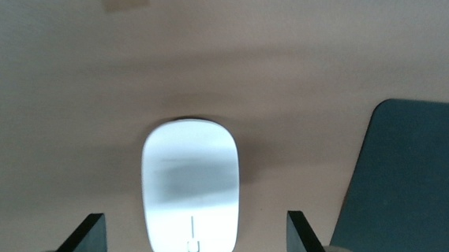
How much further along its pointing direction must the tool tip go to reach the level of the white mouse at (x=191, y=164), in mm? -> 24 mm
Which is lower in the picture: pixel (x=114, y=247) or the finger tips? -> pixel (x=114, y=247)
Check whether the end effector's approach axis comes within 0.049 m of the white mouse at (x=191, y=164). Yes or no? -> yes
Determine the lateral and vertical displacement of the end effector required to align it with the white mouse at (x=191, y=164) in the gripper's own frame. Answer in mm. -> 5 mm left, then 23 mm up
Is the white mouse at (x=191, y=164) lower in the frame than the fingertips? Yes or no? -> no
